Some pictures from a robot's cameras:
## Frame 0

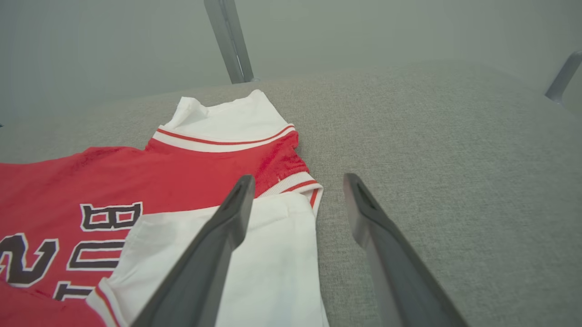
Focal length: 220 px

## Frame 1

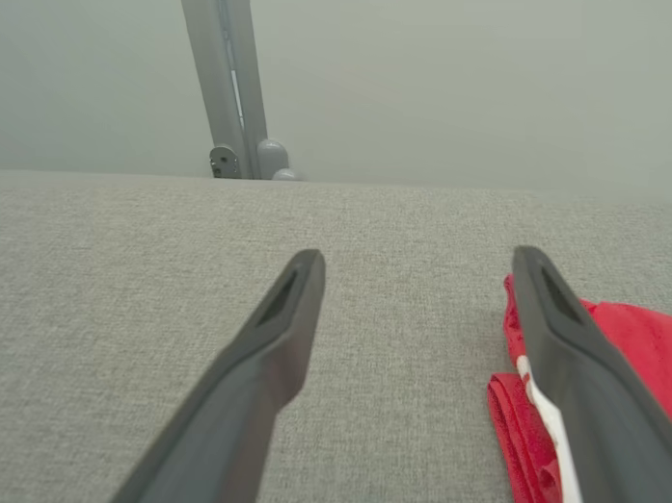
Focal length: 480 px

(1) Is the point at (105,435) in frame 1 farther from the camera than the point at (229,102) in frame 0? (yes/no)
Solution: no
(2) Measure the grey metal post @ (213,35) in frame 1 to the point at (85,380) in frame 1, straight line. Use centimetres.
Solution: approximately 42.3 centimetres
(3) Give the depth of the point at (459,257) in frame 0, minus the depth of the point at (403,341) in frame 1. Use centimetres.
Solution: -7.6 centimetres
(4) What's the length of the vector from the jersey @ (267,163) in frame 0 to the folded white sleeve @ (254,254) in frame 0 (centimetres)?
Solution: approximately 8.1 centimetres
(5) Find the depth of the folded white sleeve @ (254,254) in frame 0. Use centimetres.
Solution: approximately 15.3 centimetres
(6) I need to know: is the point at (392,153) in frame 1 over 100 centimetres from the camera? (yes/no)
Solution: no
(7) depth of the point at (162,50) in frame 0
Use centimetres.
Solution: approximately 57.7 centimetres
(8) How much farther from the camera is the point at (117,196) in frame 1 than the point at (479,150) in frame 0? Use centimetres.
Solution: 11.8 centimetres
